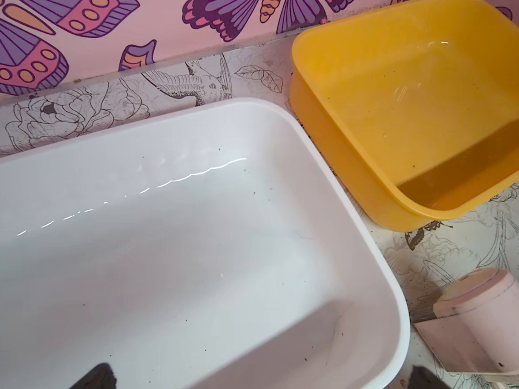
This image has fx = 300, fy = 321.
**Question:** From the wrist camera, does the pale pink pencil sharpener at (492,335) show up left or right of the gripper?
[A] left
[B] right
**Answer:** B

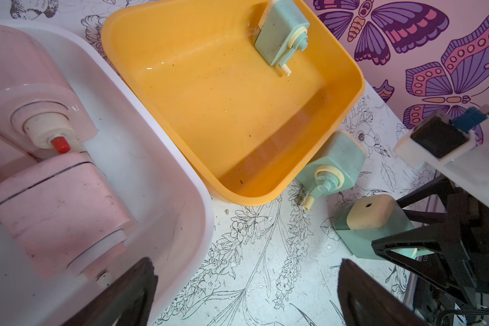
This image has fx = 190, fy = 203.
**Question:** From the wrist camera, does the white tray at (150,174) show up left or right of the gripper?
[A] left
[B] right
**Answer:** A

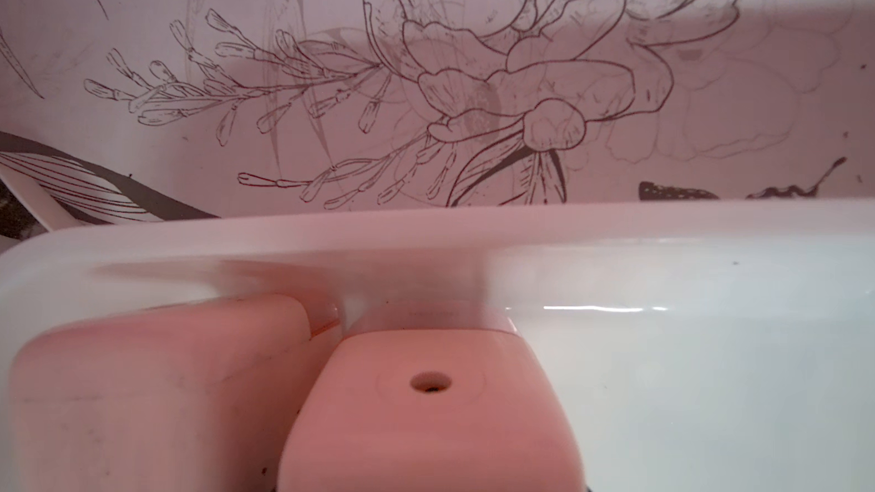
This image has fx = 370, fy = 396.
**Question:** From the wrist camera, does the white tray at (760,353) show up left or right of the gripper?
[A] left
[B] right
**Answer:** B

